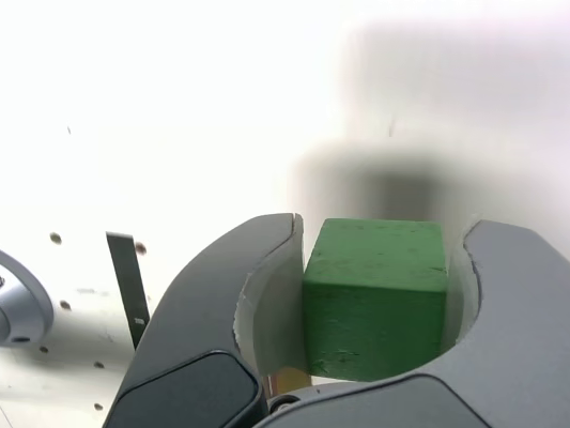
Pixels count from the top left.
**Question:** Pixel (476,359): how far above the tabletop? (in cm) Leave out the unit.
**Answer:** 18

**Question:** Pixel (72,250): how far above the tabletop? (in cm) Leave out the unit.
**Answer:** 0

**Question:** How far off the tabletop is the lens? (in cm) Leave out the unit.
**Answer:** 23

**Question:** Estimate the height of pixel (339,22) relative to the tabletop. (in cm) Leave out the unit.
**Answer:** 0

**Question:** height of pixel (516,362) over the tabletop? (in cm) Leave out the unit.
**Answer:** 18

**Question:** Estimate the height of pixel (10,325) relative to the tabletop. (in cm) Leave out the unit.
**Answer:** 2

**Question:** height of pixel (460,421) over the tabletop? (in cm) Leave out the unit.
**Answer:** 19

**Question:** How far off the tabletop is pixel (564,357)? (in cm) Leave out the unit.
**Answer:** 18

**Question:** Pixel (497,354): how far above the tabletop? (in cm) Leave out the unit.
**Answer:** 18

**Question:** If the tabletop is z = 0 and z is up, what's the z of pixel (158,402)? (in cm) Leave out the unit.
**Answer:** 19

